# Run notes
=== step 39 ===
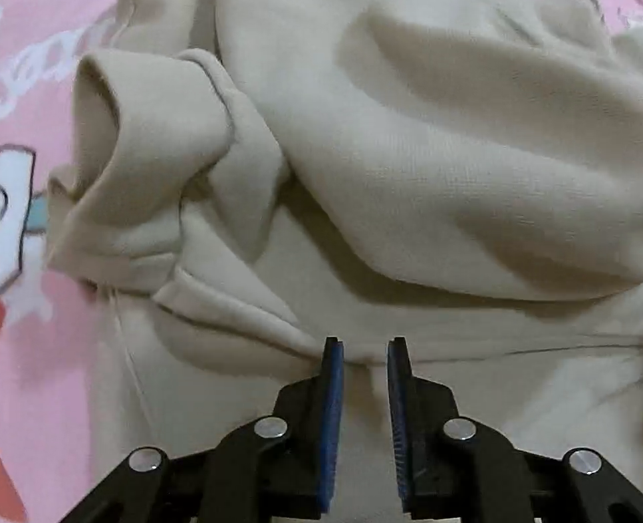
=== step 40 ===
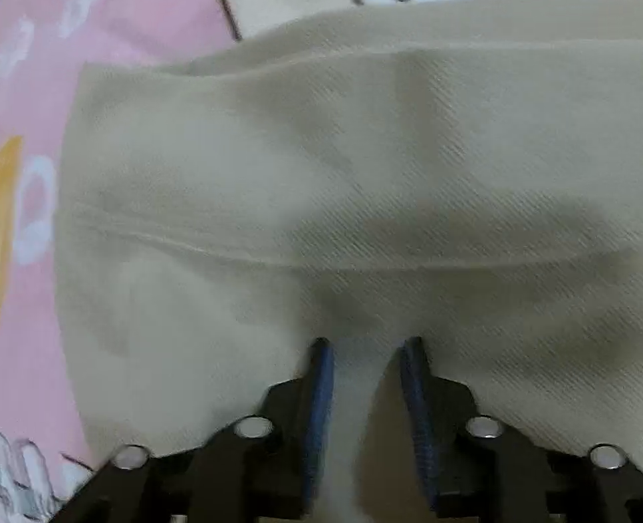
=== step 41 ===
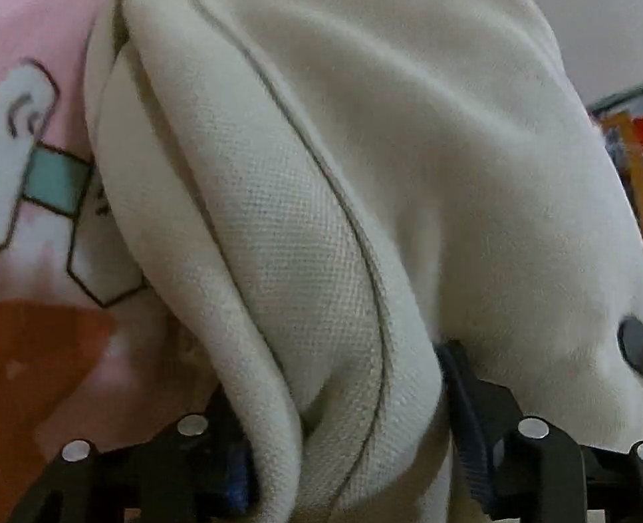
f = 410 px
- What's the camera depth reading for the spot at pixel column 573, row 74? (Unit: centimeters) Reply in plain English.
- It's 138.8 cm away.
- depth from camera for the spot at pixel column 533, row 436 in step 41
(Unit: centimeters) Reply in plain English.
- Depth: 6.9 cm.
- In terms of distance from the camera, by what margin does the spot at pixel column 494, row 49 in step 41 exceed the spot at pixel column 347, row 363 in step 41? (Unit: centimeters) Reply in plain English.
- Depth difference is 3.9 cm.
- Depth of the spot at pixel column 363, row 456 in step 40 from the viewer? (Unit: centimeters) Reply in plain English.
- 11.5 cm or so.
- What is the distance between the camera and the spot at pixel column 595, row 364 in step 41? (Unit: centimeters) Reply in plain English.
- I'd say 9.7 cm.
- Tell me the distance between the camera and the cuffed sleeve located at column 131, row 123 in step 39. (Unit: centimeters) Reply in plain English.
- That's 9.8 cm.
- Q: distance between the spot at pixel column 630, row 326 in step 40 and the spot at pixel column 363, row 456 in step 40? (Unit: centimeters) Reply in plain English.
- Somewhere around 8.7 cm.
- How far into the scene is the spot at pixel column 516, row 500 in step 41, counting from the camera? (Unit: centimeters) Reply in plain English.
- 6.2 cm or so.
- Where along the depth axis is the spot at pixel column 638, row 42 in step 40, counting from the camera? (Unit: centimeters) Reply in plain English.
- Roughly 9.4 cm from the viewpoint.
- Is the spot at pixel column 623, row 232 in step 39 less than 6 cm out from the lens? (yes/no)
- no
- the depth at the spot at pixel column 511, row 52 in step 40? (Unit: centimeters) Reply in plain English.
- 10.8 cm from the camera.
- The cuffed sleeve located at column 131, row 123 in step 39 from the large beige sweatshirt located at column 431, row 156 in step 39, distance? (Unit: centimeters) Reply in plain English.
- Roughly 8.9 cm in a straight line.
